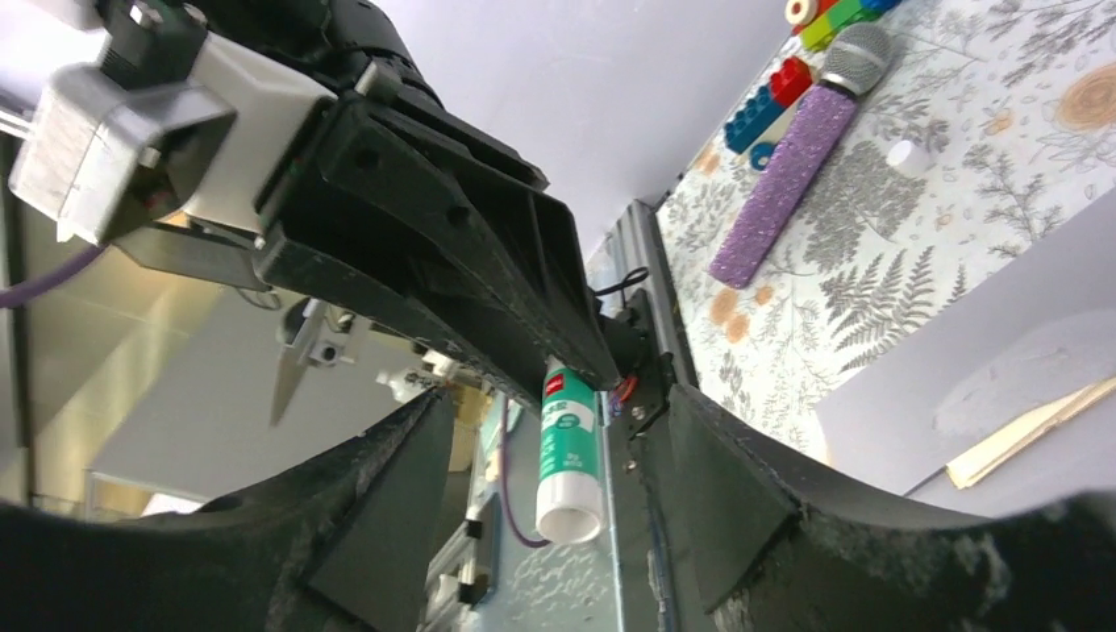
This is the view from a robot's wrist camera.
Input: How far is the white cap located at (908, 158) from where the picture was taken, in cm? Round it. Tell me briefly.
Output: Somewhere near 39 cm.
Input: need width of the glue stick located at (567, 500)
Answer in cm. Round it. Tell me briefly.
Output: That'd be about 2 cm.
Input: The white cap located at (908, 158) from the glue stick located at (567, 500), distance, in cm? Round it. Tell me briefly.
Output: Roughly 37 cm in a straight line.
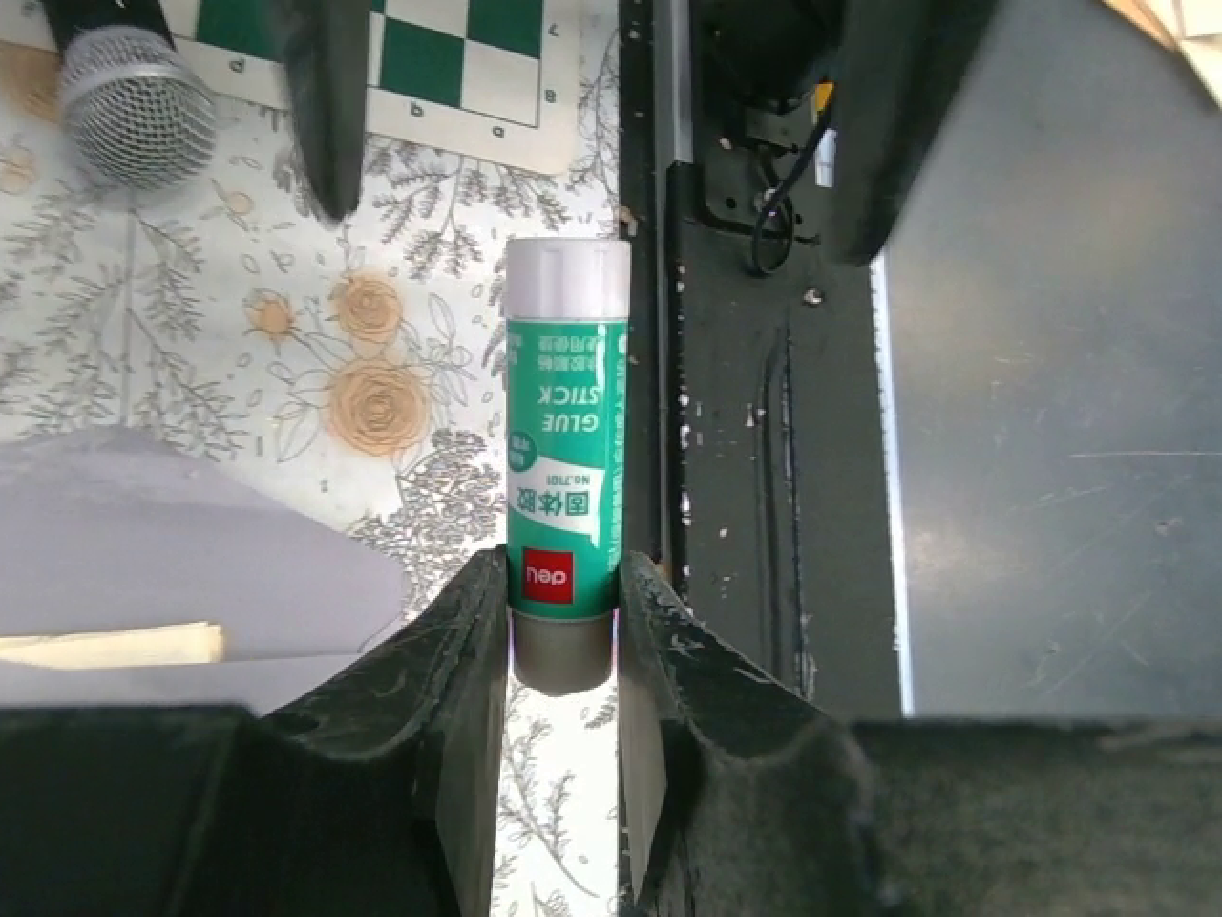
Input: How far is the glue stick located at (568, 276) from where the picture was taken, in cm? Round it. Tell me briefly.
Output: Somewhere near 12 cm.
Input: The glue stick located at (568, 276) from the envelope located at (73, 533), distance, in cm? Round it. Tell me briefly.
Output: Roughly 24 cm in a straight line.
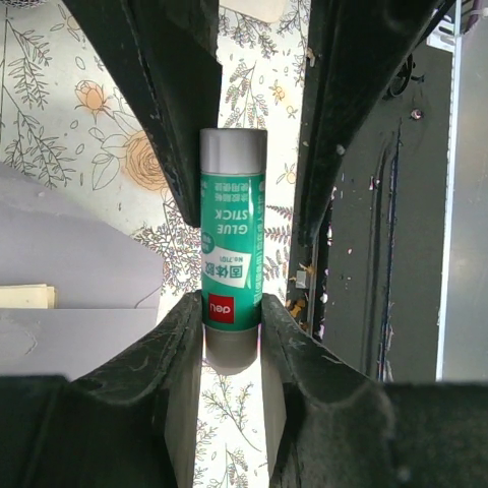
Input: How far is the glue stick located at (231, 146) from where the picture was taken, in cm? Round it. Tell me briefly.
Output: Somewhere near 12 cm.
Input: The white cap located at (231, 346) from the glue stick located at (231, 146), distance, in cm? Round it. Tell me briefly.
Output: Roughly 6 cm in a straight line.
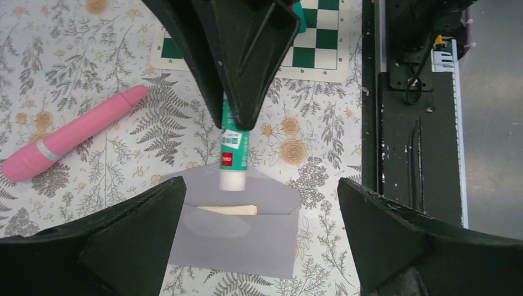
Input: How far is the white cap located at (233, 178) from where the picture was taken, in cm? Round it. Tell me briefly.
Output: Somewhere near 17 cm.
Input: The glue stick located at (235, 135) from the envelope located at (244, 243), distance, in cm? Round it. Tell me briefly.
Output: Roughly 27 cm in a straight line.
